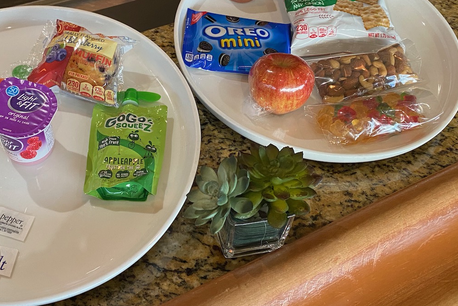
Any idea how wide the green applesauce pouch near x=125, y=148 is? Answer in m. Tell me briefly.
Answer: The green applesauce pouch near x=125, y=148 measures 0.085 m across.
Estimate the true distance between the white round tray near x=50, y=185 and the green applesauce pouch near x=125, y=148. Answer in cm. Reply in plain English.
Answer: Straight-line distance, the white round tray near x=50, y=185 to the green applesauce pouch near x=125, y=148: 9.6 cm.
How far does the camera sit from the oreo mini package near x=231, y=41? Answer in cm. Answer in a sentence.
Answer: Measured from the camera, the oreo mini package near x=231, y=41 is 81.9 cm away.
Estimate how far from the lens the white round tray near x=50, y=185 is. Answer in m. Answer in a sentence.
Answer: The camera sees the white round tray near x=50, y=185 at a depth of 0.692 m.
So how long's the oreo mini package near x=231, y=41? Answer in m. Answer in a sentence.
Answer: Based on the photo, the length of the oreo mini package near x=231, y=41 is estimated at 0.142 m.
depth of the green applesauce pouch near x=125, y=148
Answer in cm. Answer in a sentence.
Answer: The camera sees the green applesauce pouch near x=125, y=148 at a depth of 68.3 cm.
